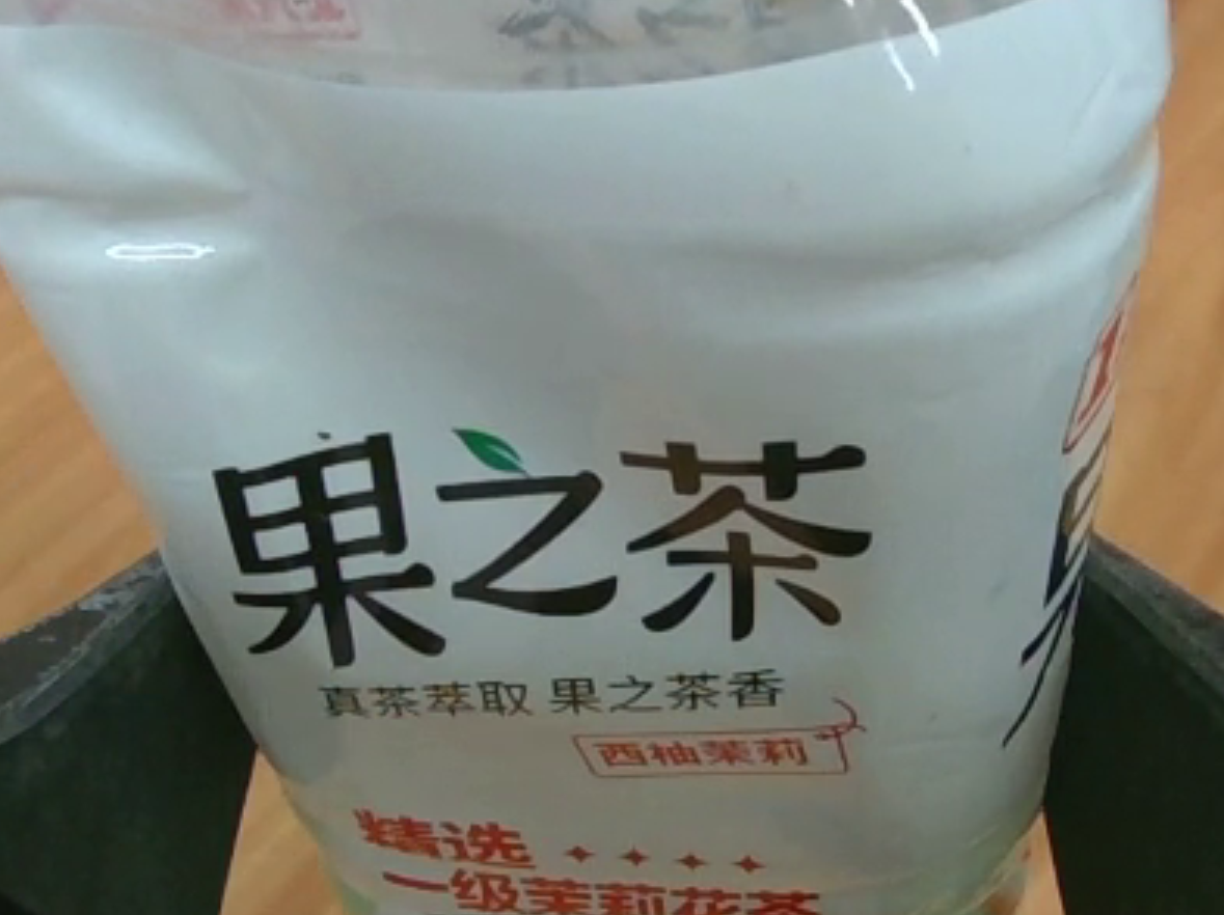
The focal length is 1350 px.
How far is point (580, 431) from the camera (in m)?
0.084
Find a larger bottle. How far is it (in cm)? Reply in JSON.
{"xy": [555, 14], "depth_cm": 7.4}
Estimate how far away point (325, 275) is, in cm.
8.0
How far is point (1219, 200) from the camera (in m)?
0.466
